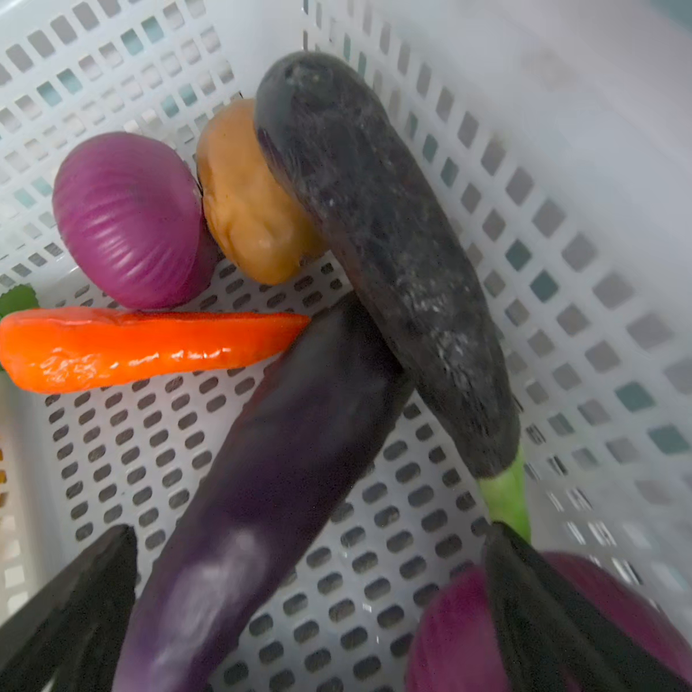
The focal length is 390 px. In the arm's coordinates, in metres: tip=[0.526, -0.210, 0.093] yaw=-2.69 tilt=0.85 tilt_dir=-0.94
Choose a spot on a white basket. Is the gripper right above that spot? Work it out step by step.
White basket: at (663, 287)
Going straight down, the gripper lands at: (339, 525)
Offset right in the picture ≈ 0.078 m
Offset up in the picture ≈ 0.048 m
Picture right, in the arm's axes = (cos(yaw), sin(yaw)) = (cos(-2.69), sin(-2.69)) = (-0.900, -0.436)
Picture up, in the arm's axes = (-sin(yaw), cos(yaw)) = (0.436, -0.900)
Move = offset right × picture right + offset up × picture up = 0.078 × (-0.900, -0.436) + 0.048 × (0.436, -0.900) = (-0.049, -0.077) m
Target = tip + move = (0.526, -0.210) + (-0.049, -0.077) = (0.477, -0.287) m
Length of the move = √((-0.049)² + (-0.077)²) = 0.091 m
Lined up (within 0.02 m)? 0.091 ≥ 0.02, so no
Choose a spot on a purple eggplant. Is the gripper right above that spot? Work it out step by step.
Purple eggplant: at (274, 467)
Going straight down, the gripper lands at: (339, 525)
Offset right in the picture ≈ -0.016 m
Offset up in the picture ≈ 0.020 m
Picture right, in the arm's axes = (cos(yaw), sin(yaw)) = (cos(-2.69), sin(-2.69)) = (-0.900, -0.436)
Picture up, in the arm's axes = (-sin(yaw), cos(yaw)) = (0.436, -0.900)
Move = offset right × picture right + offset up × picture up = -0.016 × (-0.900, -0.436) + 0.020 × (0.436, -0.900) = (0.023, -0.011) m
Target = tip + move = (0.526, -0.210) + (0.023, -0.011) = (0.549, -0.221) m
Length of the move = √(0.023² + (-0.011)²) = 0.025 m
Lined up (within 0.02 m)? 0.025 ≥ 0.02, so no
